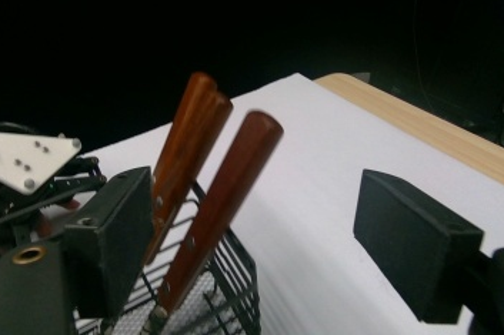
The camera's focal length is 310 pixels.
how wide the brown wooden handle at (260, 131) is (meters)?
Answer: roughly 0.015 meters
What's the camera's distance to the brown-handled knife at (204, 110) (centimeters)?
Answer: Somewhere near 13.9 centimeters.
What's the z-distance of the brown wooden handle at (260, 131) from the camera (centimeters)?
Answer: Roughly 10.9 centimeters.
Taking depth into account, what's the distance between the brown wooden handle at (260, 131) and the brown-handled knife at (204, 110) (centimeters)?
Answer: Around 3.9 centimeters.
